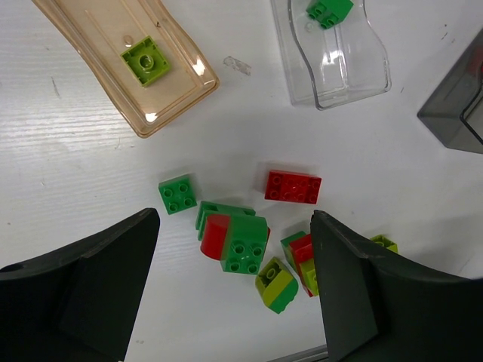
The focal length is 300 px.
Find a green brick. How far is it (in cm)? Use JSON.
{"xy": [247, 234], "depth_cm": 24.8}
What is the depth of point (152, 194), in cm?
31.7
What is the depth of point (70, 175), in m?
0.293
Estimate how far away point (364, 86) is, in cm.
34.4
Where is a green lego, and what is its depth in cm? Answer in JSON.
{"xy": [145, 59], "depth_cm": 27.4}
